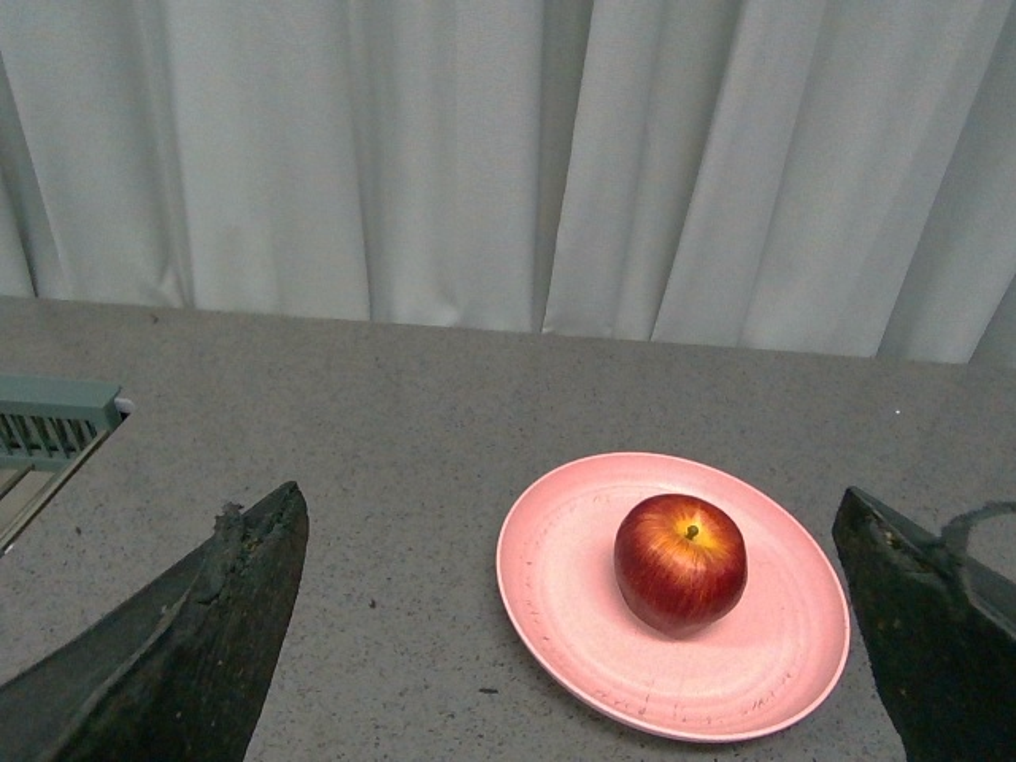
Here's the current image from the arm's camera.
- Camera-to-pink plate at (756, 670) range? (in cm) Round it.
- about 38 centimetres
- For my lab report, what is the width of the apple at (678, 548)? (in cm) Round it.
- about 8 centimetres
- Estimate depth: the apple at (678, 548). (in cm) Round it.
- about 37 centimetres
